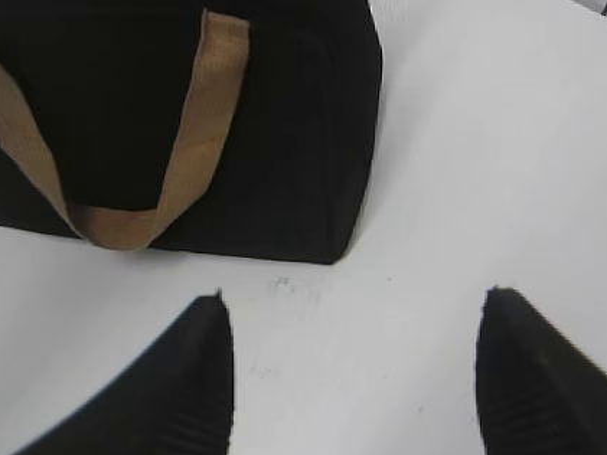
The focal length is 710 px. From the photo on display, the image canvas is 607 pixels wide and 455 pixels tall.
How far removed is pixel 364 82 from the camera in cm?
43.1

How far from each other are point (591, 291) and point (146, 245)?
0.921 feet

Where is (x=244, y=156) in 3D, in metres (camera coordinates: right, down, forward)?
(-0.033, -0.040, 0.396)

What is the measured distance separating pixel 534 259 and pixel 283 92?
20.7cm

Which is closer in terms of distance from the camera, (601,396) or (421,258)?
(601,396)

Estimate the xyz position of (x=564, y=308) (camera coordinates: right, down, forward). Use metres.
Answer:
(0.167, 0.052, 0.443)

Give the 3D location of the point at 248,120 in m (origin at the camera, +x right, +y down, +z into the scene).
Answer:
(-0.029, -0.057, 0.378)

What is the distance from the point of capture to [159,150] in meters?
0.402

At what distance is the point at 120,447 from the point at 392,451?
0.377 m

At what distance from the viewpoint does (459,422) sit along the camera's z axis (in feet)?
1.410

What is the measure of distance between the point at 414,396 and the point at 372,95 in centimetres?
19.6

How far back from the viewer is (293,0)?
35.5 centimetres

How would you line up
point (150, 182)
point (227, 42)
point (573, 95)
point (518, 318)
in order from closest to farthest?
point (518, 318) → point (227, 42) → point (150, 182) → point (573, 95)

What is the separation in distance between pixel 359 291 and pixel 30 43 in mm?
238

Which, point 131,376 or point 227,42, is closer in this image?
point 131,376

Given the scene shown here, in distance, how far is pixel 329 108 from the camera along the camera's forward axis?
0.377 meters

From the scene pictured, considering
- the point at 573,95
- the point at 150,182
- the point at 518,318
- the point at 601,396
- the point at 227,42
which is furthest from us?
the point at 573,95

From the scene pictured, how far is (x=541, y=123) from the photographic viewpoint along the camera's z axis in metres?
0.485

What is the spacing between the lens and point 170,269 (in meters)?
0.481

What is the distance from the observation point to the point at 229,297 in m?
0.471

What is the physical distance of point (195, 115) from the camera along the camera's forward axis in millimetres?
370

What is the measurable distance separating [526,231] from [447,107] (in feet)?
0.347

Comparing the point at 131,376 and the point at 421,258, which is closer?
the point at 131,376
